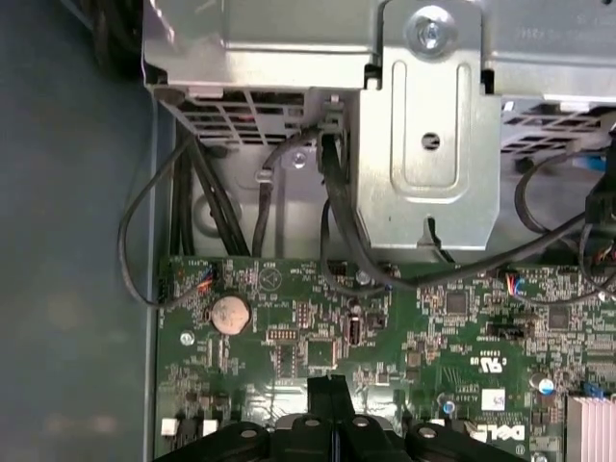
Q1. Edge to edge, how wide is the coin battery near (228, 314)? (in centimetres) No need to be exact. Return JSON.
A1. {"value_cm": 2}

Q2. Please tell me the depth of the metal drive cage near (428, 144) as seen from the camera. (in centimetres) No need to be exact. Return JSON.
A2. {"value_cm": 13}

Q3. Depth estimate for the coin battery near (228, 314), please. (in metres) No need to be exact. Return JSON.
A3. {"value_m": 0.20}

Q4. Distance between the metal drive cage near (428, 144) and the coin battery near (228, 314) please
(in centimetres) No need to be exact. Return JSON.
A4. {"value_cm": 13}

